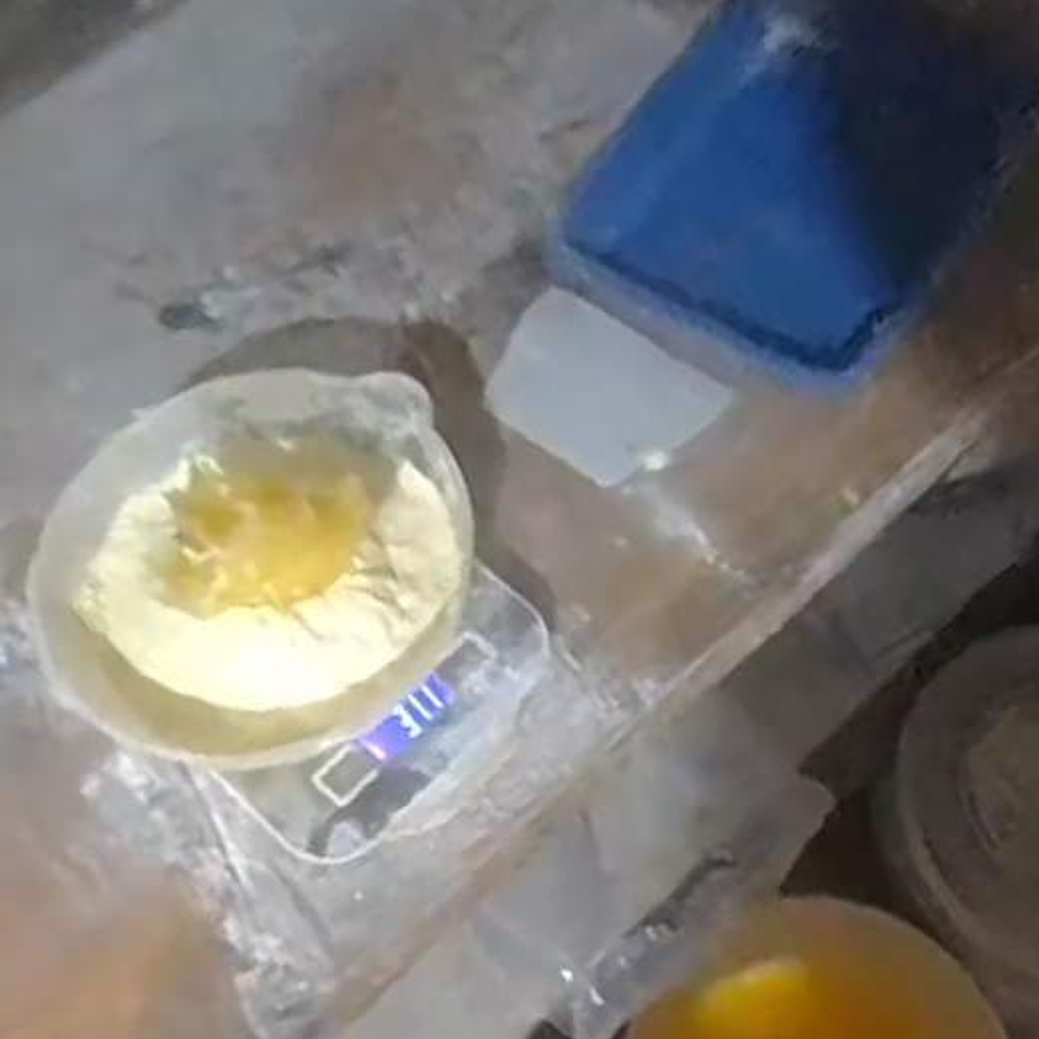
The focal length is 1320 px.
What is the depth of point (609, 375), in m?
0.631
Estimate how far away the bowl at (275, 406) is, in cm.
52.7
